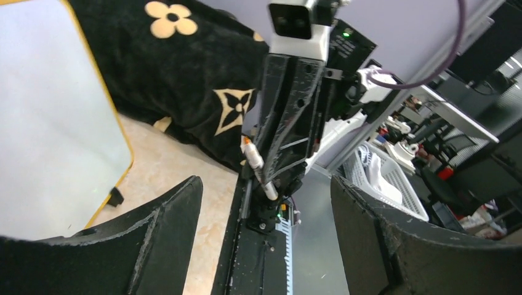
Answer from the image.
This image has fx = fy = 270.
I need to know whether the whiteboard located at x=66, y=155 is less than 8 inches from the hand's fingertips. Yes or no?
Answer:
no
